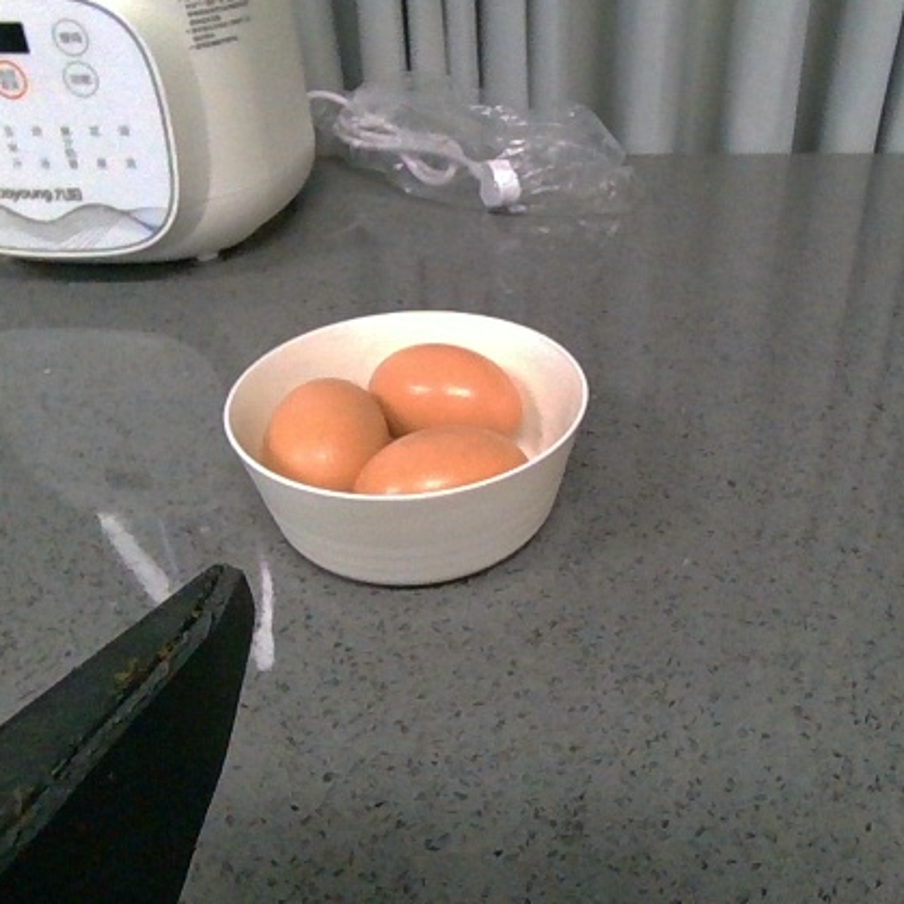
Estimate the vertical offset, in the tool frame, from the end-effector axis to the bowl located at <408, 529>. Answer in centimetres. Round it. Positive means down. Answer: 9
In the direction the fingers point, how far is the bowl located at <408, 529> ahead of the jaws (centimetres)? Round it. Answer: 12
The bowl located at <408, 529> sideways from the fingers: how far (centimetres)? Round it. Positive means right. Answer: -4
